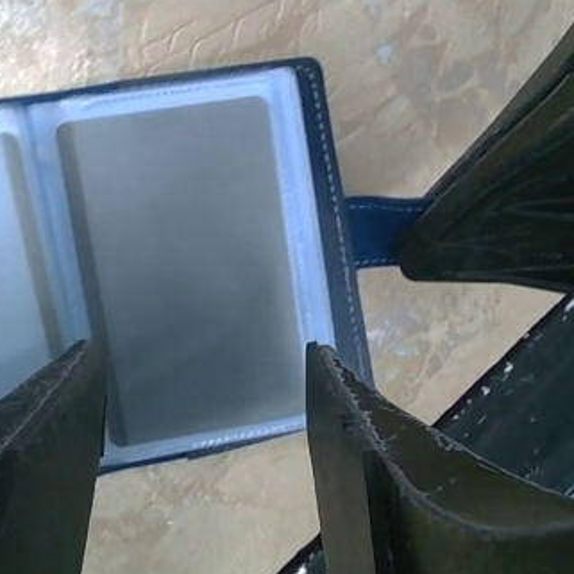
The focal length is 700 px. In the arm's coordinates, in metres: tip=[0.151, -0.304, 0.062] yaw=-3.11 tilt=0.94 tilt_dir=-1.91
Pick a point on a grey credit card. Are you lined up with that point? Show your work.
Grey credit card: pixel (177, 265)
Spot straight below the gripper: (165, 345)
Error right in the image ≈ 0.004 m
Error up in the image ≈ 0.019 m
Image right, in the arm's axes = (cos(yaw), sin(yaw)) = (cos(-3.11), sin(-3.11)) = (-1.000, -0.032)
Image up, in the arm's axes = (-sin(yaw), cos(yaw)) = (0.032, -1.000)
Move = error right · image right + error up · image up = 0.004 · (-1.000, -0.032) + 0.019 · (0.032, -1.000) = (-0.003, -0.019) m
New position = tip + move = (0.151, -0.304) + (-0.003, -0.019) = (0.148, -0.323) m
Distance to move = √((-0.003)² + (-0.019)²) = 0.019 m
Lined up (within 0.02 m)? 0.019 < 0.02, so yes
